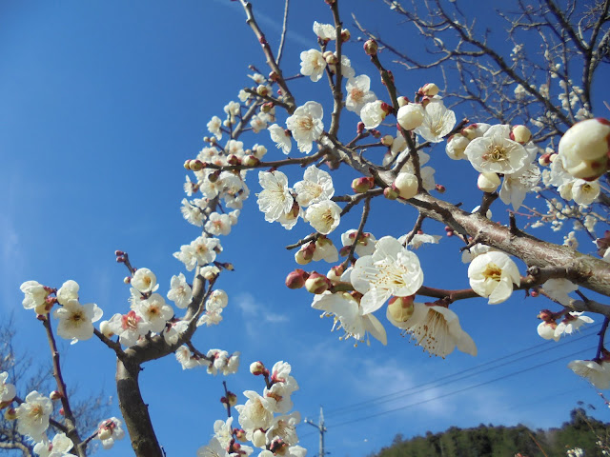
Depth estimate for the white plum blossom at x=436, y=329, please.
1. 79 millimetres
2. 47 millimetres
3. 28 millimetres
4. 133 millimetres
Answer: 4. 133 millimetres
